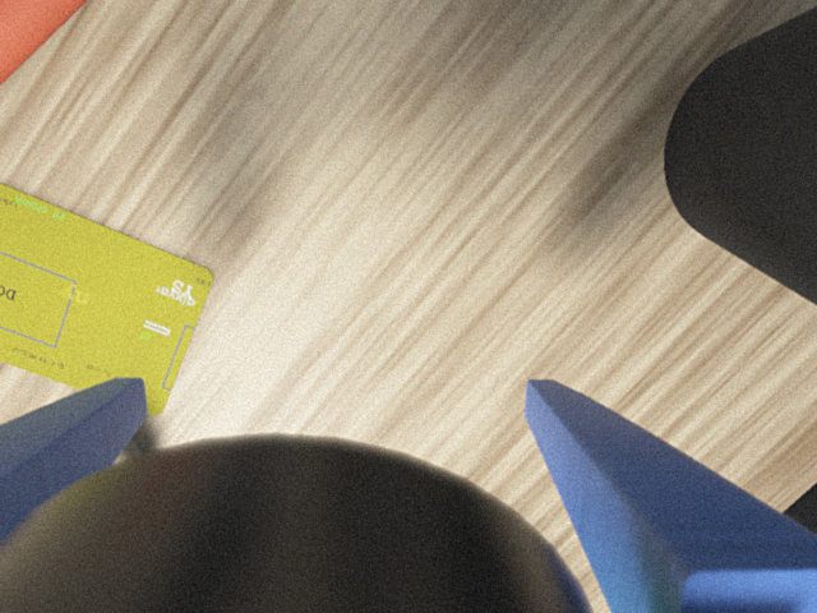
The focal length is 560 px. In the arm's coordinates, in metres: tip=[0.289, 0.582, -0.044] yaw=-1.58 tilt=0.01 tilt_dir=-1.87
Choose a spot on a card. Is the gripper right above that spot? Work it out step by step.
Card: at (92, 300)
Where the gripper would land: (346, 336)
Gap right in the image ≈ -0.077 m
Gap up in the image ≈ 0.011 m
Image right, in the arm's axes = (cos(yaw), sin(yaw)) = (cos(-1.58), sin(-1.58)) = (-0.009, -1.000)
Image up, in the arm's axes = (-sin(yaw), cos(yaw)) = (1.000, -0.009)
Move = gap right × image right + gap up × image up = -0.077 × (-0.009, -1.000) + 0.011 × (1.000, -0.009) = (0.012, 0.077) m
Goal = tip + move = (0.289, 0.582) + (0.012, 0.077) = (0.301, 0.659) m
Distance to move = √(0.012² + 0.077²) = 0.078 m
Lined up (within 0.02 m)? 0.078 ≥ 0.02, so no
